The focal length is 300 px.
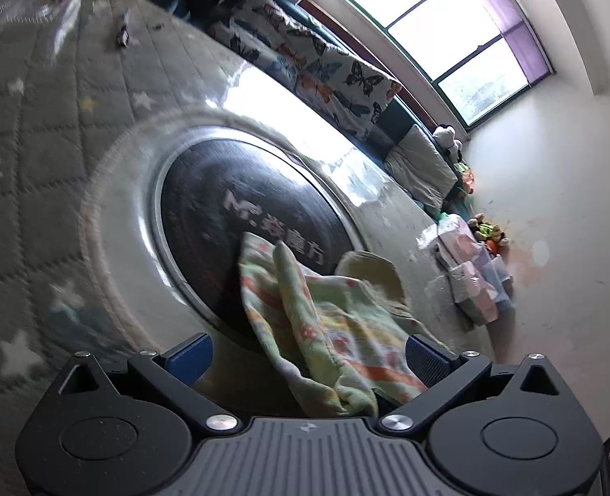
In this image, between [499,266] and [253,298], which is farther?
[499,266]

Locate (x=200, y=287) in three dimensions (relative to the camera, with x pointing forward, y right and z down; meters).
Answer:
(0.191, -0.069, 0.026)

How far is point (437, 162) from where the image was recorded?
2013 mm

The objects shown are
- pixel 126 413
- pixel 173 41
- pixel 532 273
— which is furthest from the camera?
pixel 532 273

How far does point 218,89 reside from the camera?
1.094 ft

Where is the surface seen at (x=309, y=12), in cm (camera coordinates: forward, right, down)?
(168.4, 2.0, -169.9)

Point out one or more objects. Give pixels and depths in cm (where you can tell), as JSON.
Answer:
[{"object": "counter", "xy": [36, 189]}, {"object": "round dark plate", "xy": [235, 221], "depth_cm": 24.6}, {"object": "clear plastic box", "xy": [27, 2]}, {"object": "garment", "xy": [328, 326]}, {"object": "large window", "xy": [449, 39]}]

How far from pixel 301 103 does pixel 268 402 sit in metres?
0.49

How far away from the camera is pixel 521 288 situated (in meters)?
1.64

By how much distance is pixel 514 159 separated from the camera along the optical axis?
2.12m

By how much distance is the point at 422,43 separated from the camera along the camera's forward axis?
2.15m

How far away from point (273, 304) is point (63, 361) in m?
0.14

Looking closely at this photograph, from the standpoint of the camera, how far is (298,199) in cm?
32.6

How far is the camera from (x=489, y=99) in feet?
7.97

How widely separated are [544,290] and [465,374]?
2.07m

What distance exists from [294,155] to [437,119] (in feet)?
9.25

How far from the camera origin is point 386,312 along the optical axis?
29.3 cm

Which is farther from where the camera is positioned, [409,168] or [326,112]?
[409,168]
